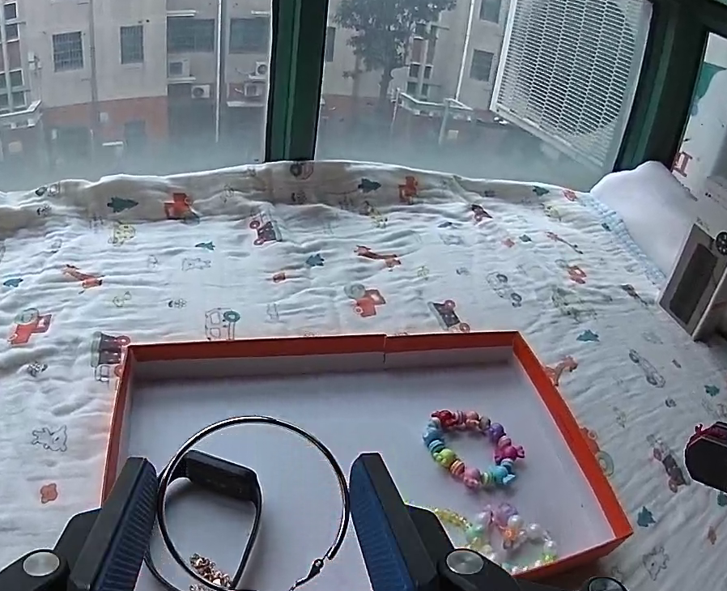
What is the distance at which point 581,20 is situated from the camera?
612 mm

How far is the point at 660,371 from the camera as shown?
1.464 ft

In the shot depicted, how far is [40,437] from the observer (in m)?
0.259

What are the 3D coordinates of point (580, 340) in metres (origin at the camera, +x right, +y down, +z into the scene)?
(0.218, 0.039, 0.461)

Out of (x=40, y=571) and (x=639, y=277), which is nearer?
(x=40, y=571)

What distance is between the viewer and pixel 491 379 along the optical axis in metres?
0.385

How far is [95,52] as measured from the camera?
41.4cm

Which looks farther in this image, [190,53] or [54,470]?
[190,53]

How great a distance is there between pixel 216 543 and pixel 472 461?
0.172 m

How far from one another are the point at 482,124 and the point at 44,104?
1.792 feet

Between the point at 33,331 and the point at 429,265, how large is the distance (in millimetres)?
376

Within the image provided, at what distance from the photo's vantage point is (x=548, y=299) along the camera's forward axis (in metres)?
0.503

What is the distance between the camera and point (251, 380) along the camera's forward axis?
339 millimetres

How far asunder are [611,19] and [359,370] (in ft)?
2.273

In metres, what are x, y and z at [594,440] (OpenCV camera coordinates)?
(0.190, 0.108, 0.356)

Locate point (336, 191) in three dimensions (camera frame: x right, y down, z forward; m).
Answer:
(-0.028, -0.118, 0.557)

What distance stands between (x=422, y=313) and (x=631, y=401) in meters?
0.213

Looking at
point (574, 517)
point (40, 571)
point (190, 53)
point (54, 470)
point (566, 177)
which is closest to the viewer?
point (40, 571)

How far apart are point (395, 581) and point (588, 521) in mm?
274

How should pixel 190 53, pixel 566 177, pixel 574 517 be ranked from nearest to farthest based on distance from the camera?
pixel 574 517 → pixel 190 53 → pixel 566 177

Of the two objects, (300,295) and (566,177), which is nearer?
(300,295)

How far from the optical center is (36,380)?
29.5cm

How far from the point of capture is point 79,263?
40.2 centimetres
